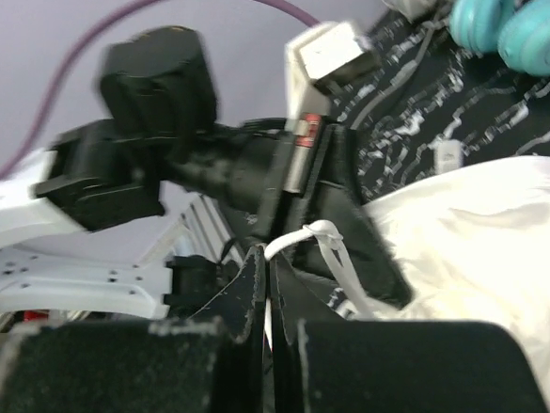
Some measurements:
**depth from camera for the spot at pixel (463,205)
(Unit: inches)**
8 inches

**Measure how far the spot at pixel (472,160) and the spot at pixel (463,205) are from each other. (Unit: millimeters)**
286 millimeters

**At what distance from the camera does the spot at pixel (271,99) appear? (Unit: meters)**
0.71 meters

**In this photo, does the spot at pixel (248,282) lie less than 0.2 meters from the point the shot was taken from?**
yes

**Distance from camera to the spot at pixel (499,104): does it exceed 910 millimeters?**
no

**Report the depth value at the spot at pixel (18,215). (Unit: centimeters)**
28 centimeters

